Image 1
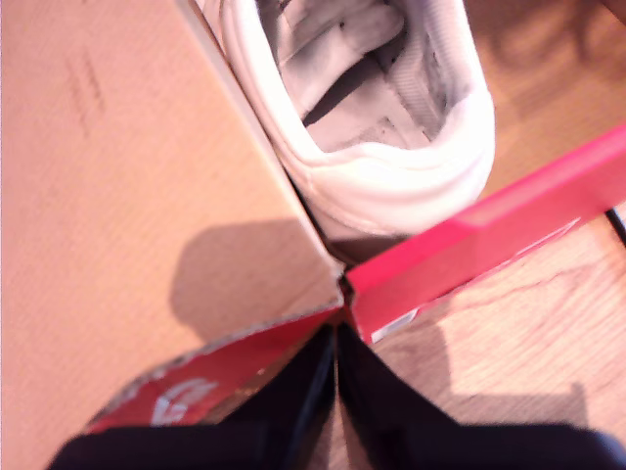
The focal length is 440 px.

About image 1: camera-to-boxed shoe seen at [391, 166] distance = 12.3 cm.
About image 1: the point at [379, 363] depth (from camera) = 10.3 cm.
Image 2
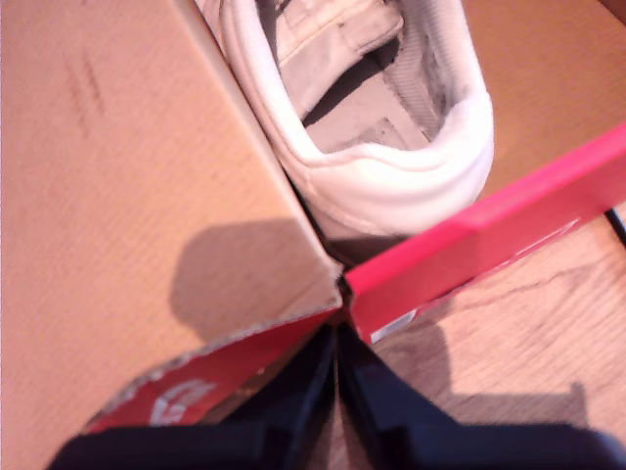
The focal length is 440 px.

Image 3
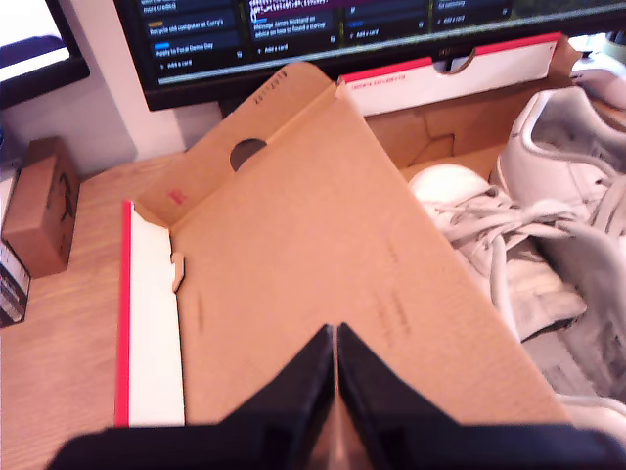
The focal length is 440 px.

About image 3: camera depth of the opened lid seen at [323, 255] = 27.5 cm.
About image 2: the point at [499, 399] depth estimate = 19.9 cm.
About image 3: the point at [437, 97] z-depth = 39.9 cm.
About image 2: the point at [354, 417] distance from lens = 9.7 cm.
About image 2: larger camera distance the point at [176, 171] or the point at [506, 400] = The point at [506, 400].
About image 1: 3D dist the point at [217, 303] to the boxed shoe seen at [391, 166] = 6.0 cm.
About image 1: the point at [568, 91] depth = 22.7 cm.
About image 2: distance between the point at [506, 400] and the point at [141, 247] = 16.6 cm.
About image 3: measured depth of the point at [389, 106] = 39.0 cm.
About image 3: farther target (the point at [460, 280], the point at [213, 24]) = The point at [213, 24].
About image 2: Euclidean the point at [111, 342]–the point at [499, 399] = 16.1 cm.
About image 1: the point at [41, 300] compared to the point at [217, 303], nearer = The point at [217, 303].
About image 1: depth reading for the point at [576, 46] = 23.6 cm.
